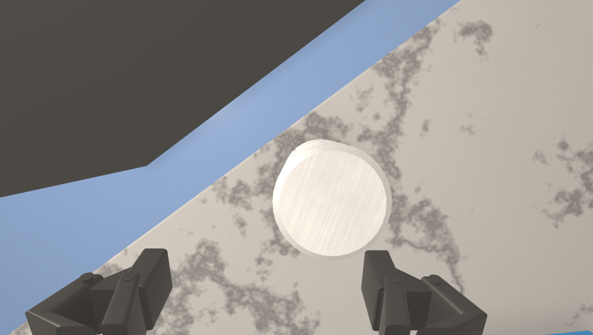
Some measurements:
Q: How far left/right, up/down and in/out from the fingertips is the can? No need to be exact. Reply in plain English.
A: 32mm to the right, 13mm up and 41mm forward in the hand's frame.
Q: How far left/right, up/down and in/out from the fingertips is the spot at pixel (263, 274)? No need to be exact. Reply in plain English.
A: 17mm to the left, 111mm down and 135mm forward in the hand's frame.
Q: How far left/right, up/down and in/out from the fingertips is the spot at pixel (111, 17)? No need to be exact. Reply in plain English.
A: 167mm to the left, 115mm up and 243mm forward in the hand's frame.
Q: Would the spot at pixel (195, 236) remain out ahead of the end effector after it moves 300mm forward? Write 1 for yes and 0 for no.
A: 0
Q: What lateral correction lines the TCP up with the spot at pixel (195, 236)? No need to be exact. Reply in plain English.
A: 79mm to the left to line up with the spot at pixel (195, 236).
